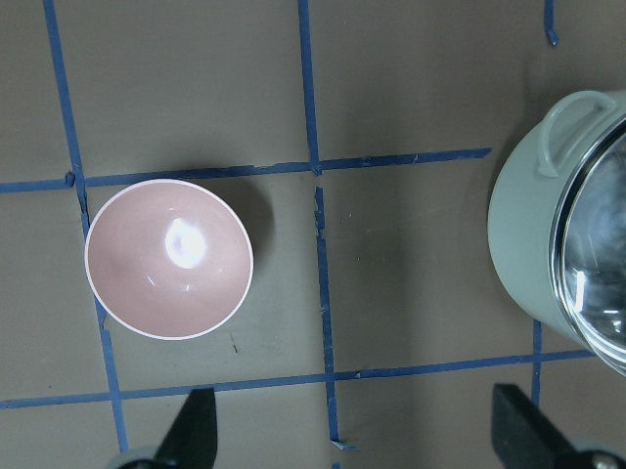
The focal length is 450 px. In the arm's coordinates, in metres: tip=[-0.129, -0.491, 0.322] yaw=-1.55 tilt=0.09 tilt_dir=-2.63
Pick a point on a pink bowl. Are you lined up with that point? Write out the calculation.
Pink bowl: at (168, 249)
Spot straight below the gripper: (313, 233)
Offset right in the image: about -0.149 m
Offset up in the image: about -0.013 m
Image right, in the arm's axes = (cos(yaw), sin(yaw)) = (cos(-1.55), sin(-1.55)) = (0.021, -1.000)
Image up, in the arm's axes = (-sin(yaw), cos(yaw)) = (1.000, 0.021)
Move = offset right * image right + offset up * image up = -0.149 * (0.021, -1.000) + (-0.013) * (1.000, 0.021) = (-0.016, 0.149) m
Target = tip + move = (-0.129, -0.491) + (-0.016, 0.149) = (-0.145, -0.342) m
Distance to move = sqrt((-0.016)^2 + 0.149^2) = 0.150 m
Lined up (within 0.02 m)? 0.150 >= 0.02, so no
